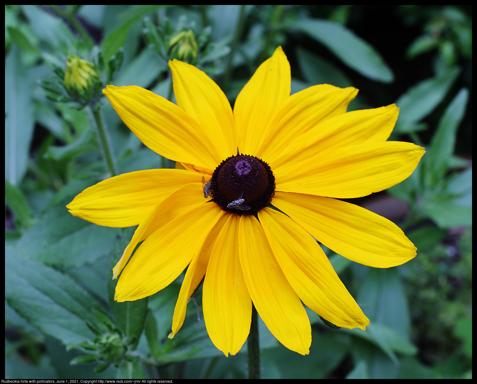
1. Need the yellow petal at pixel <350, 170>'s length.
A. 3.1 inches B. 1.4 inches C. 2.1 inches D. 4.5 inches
B
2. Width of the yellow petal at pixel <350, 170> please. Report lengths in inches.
0.5 inches
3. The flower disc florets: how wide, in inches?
0.6 inches
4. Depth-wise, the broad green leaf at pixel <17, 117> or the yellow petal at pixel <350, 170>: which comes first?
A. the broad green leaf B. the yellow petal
B
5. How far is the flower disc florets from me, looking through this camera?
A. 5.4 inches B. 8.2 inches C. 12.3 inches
A
